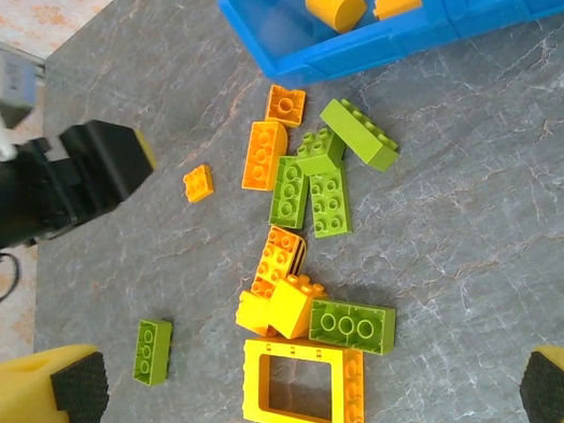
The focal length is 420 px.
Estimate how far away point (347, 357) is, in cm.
30.8
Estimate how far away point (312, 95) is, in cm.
39.3
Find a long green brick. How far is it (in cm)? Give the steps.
Location: (352, 325)
Edge pixels: (310, 320), (395, 332)
Size in pixels = √((395 − 310)² + (332 − 320)²) = 86 px
True size ≈ 6.8 cm
Distance from the camera = focal length × true size ÷ size in pixels = 420 × 6.8 ÷ 86 = 33.2 cm
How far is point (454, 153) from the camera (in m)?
0.31
